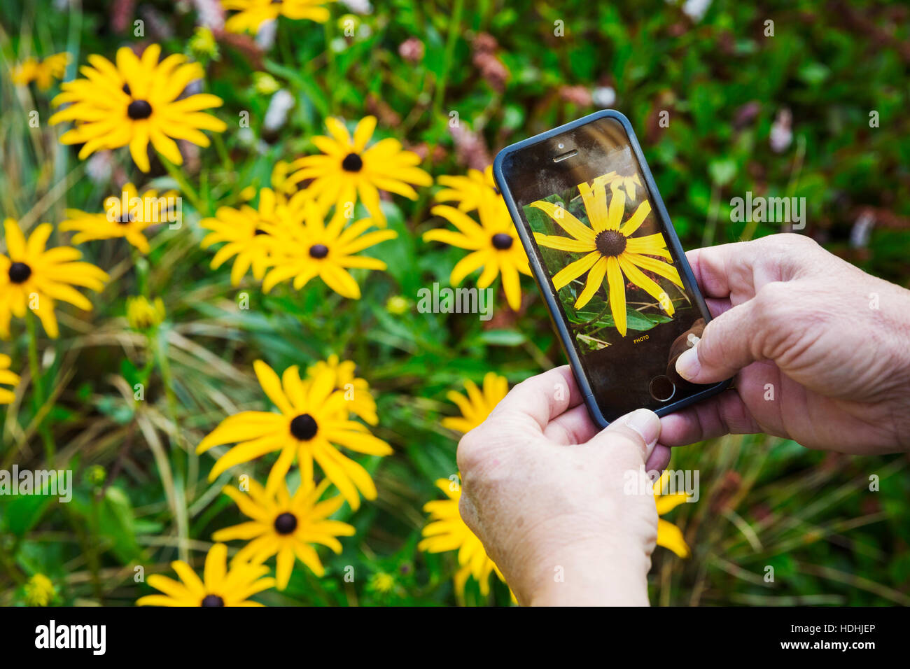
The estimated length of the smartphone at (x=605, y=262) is 127 mm.
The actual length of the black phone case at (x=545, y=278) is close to 127 mm.
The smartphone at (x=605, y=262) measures 61 mm across.
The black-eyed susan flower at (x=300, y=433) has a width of 73 mm.
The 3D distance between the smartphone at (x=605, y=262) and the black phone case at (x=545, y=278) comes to 28 mm.
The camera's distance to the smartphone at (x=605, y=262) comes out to 420 mm.
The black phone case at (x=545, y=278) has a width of 62 mm.
